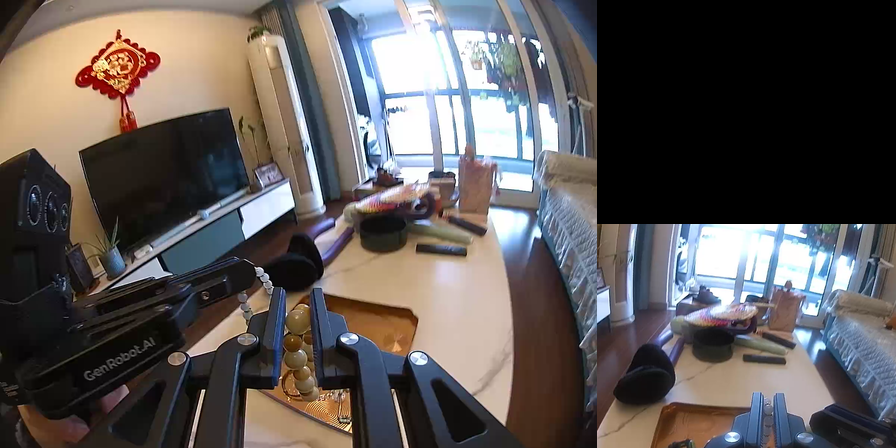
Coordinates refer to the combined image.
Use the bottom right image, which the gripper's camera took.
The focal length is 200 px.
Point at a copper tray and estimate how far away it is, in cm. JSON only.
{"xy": [688, 418], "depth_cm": 39.9}
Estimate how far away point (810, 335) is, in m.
2.14
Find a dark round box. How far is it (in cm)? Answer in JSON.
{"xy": [713, 345], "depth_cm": 61.8}
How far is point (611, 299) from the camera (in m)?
1.31
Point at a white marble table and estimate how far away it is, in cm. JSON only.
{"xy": [714, 382], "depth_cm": 53.4}
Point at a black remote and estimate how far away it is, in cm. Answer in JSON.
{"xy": [764, 358], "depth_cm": 68.2}
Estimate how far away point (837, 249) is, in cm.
208.5
